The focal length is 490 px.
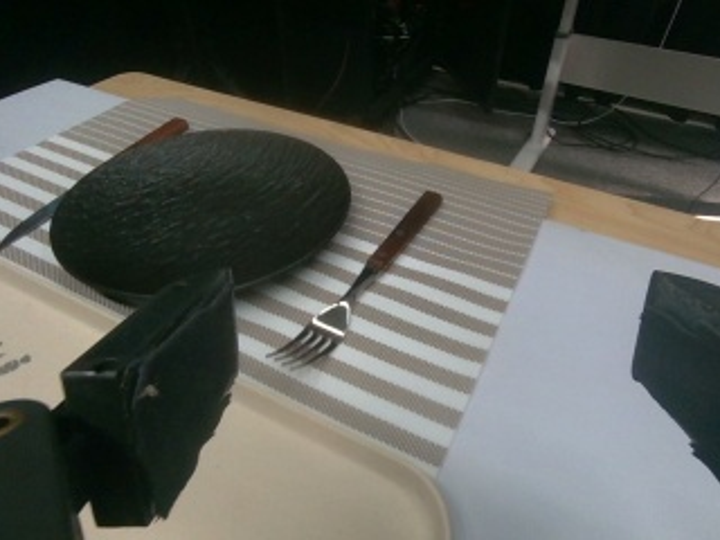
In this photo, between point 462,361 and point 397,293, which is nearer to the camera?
point 462,361

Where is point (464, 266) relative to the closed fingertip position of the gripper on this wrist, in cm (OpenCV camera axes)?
(5.9, -0.9, 22.9)

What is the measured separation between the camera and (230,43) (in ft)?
5.040

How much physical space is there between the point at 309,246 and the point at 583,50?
1505mm

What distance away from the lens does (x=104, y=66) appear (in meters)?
1.247

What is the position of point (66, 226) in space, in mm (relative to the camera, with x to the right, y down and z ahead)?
(-201, -30, 346)

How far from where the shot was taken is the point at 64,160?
44.8 centimetres

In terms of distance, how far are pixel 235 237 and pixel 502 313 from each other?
19.2 cm

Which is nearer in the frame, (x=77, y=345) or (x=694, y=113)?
(x=77, y=345)

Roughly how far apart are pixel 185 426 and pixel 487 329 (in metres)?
0.247

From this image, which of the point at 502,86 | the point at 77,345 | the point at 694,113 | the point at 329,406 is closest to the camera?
the point at 329,406

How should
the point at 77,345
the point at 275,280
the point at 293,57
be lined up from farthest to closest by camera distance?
1. the point at 293,57
2. the point at 275,280
3. the point at 77,345

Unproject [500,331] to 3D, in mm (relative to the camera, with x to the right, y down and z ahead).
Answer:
(87, 38, 297)

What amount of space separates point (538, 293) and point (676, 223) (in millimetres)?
188

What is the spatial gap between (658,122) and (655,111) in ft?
0.163

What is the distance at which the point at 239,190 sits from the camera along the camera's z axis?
1.307ft

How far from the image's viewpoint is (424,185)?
0.418 metres

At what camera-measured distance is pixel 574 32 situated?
1.589 meters

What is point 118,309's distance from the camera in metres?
0.311

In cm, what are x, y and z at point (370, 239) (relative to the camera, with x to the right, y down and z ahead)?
(0.8, -2.2, 36.4)

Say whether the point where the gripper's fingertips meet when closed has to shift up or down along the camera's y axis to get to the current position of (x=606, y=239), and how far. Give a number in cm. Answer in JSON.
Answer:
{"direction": "up", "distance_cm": 3.0}

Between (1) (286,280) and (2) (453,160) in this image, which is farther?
(2) (453,160)

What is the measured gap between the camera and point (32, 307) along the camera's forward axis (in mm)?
313

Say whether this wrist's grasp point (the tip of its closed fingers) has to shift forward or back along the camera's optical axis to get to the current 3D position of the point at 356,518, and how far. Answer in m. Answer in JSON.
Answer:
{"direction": "forward", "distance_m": 0.105}

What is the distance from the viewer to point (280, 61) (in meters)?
1.525

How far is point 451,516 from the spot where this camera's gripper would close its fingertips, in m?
0.153

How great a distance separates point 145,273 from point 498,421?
232mm
